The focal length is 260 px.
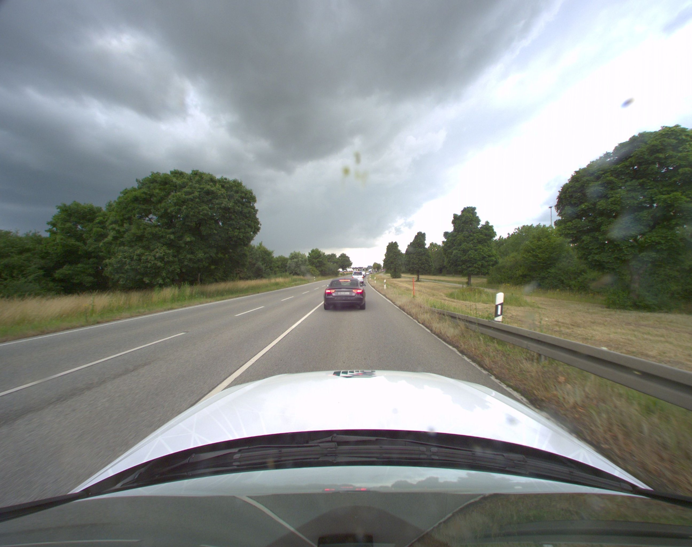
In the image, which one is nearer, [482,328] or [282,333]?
[482,328]

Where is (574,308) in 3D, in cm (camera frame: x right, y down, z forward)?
(1412, 228, 1631)

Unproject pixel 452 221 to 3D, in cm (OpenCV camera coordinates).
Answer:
(1323, -651, 3388)

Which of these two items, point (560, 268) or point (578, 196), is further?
point (560, 268)

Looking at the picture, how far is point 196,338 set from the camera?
21.0 feet

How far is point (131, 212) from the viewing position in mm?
19025

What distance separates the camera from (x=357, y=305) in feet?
34.6

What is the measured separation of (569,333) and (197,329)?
13.4m

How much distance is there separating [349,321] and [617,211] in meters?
16.3

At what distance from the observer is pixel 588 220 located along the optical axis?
15.3 metres

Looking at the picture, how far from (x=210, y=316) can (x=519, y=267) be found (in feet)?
144

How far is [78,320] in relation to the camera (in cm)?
898

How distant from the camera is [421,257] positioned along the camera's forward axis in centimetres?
5209

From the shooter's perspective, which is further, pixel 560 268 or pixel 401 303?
pixel 560 268

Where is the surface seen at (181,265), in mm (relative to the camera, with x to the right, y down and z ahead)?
(-12495, -489, 19106)

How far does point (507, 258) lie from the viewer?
41.1 metres

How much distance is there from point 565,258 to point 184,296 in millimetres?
41151

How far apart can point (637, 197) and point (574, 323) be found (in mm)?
8000

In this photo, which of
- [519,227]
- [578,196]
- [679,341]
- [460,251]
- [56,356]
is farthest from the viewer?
[519,227]

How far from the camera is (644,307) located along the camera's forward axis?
592 inches

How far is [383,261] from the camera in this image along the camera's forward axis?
243 ft

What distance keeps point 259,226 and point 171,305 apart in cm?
1190

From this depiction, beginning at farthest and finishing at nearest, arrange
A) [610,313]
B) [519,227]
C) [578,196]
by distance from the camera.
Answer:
[519,227]
[578,196]
[610,313]
